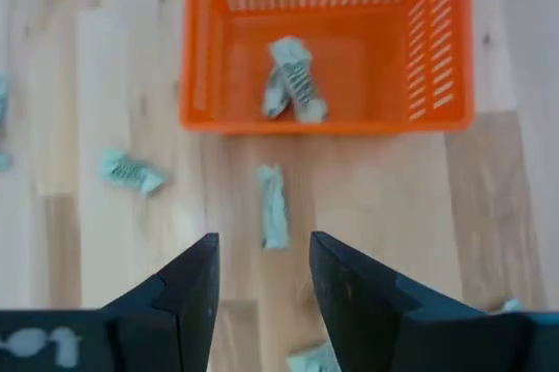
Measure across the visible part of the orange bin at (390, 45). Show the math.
Real span ≈ 15.1 cm
Opposite edges: (183, 67), (471, 67)
Apparent span = 471 - 183 = 288 px
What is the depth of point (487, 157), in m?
0.216
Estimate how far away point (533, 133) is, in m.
0.212
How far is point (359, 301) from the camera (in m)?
0.072
